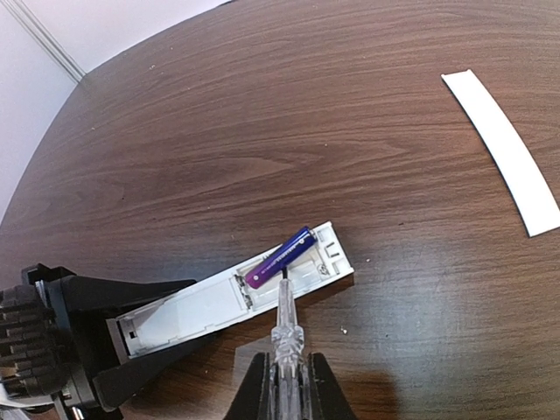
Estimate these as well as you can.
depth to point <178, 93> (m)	0.336
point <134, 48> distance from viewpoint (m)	0.546
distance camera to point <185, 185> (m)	0.246
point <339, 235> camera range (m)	0.178
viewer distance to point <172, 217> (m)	0.233
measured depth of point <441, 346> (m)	0.127
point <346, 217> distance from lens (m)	0.182
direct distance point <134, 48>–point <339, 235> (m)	0.645
